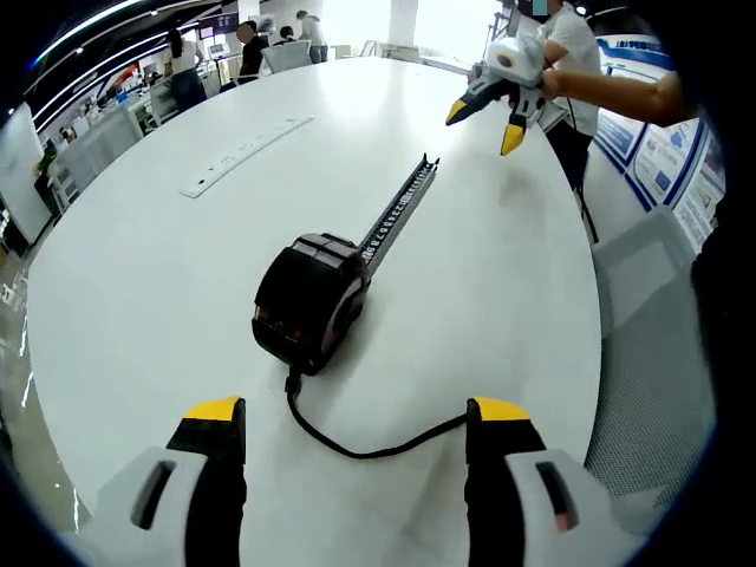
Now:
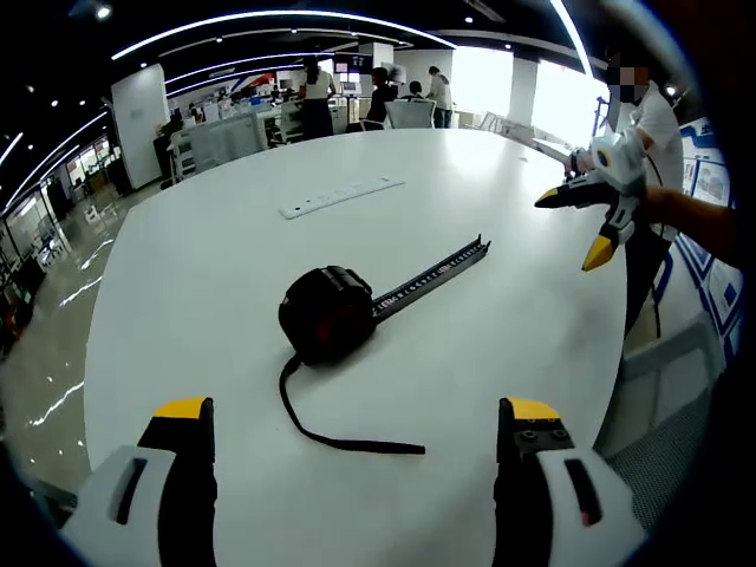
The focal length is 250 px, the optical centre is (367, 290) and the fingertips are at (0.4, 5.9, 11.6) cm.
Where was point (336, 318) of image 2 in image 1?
[342, 304]
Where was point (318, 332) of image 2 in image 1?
[326, 331]
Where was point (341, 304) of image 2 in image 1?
[346, 283]
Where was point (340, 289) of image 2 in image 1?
[337, 266]
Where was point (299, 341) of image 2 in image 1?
[293, 354]
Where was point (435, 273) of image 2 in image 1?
[398, 206]
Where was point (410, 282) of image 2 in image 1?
[377, 224]
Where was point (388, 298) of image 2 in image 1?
[361, 251]
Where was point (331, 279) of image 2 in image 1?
[315, 256]
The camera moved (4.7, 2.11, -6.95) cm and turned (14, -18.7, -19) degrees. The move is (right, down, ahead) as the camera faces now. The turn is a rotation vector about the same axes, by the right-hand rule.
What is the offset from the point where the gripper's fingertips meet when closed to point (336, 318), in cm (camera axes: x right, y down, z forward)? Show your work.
Same point in image 1: (342, 304)
Lens distortion: small
With the camera's turn undone = (342, 304) rotated by (-14, 18.7, 19) degrees = (410, 372)
Disparity in x = 410 - 336 = 74 px
Pixels from centre = 410 - 367 = 43 px
Depth = (focal length * move right - pixels from centre * move ahead) / disparity = (250 * 4.7 - 43 * (-6.95)) / 74 = (1175 - (-298.85)) / 74 = 1473.85 / 74 = 19.9 cm
Right of the camera = (x - centre x) * depth / focal length = (336 - 367) * 19.9 / 250 = -2.5 cm
Down from the camera = (y - centre y) * depth / focal length = (318 - 290) * 19.9 / 250 = 2.2 cm
From the fingertips = (right, down, depth) - fingertips = (-2.5, 2.2, 19.9) - (0.4, 5.9, 11.6) = (-2.9, -3.7, 8.3) cm
Would closing now pinch that exact spot? no
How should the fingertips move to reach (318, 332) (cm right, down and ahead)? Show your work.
Same point in image 1: (326, 331)
Lens distortion: small
With the camera's turn undone = (326, 331) rotated by (-14, 18.7, 19) degrees = (385, 393)
Disparity in x = 385 - 318 = 67 px
Pixels from centre = 385 - 367 = 18 px
Depth = (focal length * move right - pixels from centre * move ahead) / disparity = (250 * 4.7 - 18 * (-6.95)) / 67 = (1175 - (-125.1)) / 67 = 1300.1 / 67 = 19.4 cm
Right of the camera ~ -3.9 cm
Down from the camera ~ 3.4 cm
From the fingertips = (right, down, depth) - fingertips = (-3.9, 3.4, 19.4) - (0.4, 5.9, 11.6) = (-4.3, -2.5, 7.8) cm
Would closing now pinch that exact spot? no
